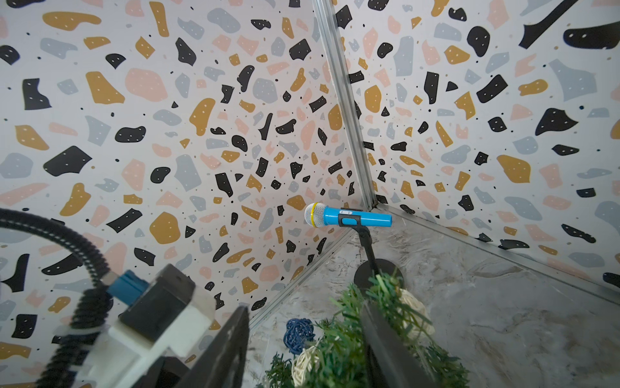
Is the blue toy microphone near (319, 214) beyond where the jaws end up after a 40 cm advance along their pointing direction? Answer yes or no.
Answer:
no
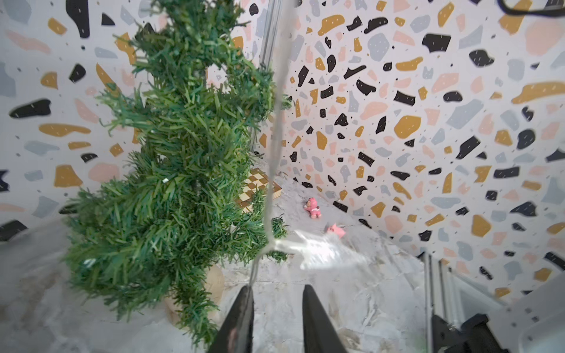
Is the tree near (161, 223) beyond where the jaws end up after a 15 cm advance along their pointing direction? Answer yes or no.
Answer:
no
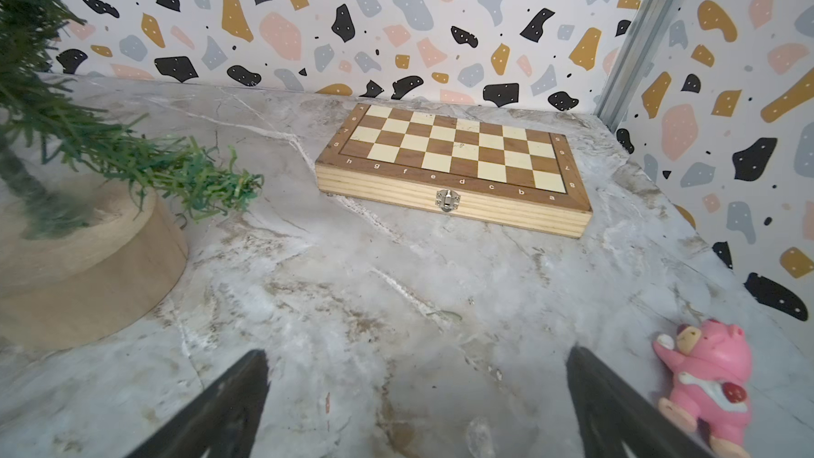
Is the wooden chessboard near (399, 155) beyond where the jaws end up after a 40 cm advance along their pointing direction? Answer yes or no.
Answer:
no
